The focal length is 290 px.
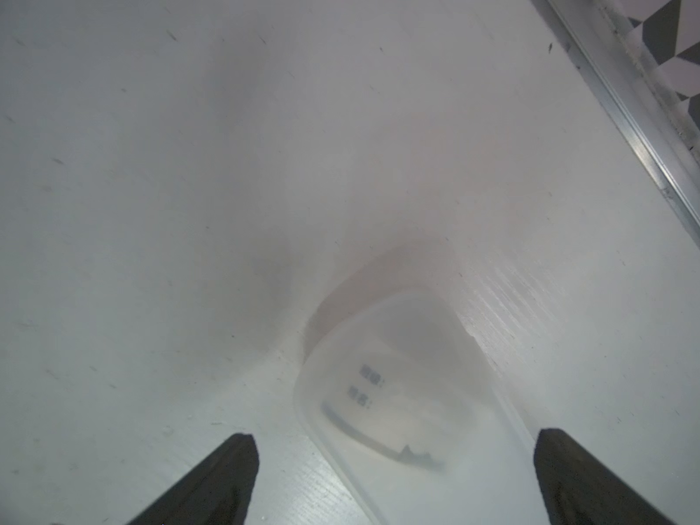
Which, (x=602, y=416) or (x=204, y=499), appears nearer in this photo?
(x=204, y=499)

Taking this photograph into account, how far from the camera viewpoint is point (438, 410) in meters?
0.132

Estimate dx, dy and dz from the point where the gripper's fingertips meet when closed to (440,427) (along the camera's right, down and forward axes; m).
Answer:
(0.031, 0.018, 0.040)

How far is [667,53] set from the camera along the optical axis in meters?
0.147

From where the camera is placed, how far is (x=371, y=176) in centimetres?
12.5

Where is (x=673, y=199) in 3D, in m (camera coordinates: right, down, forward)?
(0.170, -0.031, 0.144)

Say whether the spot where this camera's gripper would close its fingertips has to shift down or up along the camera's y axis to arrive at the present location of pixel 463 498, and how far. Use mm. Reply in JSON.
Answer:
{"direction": "down", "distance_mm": 53}

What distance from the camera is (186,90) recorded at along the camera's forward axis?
0.118 meters

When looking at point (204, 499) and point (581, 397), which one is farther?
point (581, 397)

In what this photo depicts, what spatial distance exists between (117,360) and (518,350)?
0.571 ft

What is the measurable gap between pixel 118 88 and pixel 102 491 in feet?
0.497

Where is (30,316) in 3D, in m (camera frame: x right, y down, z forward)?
(-0.123, 0.019, 0.121)

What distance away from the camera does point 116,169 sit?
0.390 feet

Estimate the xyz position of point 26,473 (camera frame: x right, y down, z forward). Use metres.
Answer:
(-0.131, 0.080, 0.126)

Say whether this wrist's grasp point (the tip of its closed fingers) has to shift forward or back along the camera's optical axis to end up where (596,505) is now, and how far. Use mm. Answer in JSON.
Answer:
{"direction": "back", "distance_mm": 35}

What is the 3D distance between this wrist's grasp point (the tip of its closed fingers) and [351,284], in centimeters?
5.7

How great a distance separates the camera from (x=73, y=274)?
0.397 ft

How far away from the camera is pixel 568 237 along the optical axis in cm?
13.1

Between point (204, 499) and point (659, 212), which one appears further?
point (659, 212)

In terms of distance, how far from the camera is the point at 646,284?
0.134m

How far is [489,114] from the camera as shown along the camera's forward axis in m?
0.126

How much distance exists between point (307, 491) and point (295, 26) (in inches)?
7.22

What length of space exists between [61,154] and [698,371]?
30.1 centimetres

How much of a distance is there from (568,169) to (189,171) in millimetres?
164
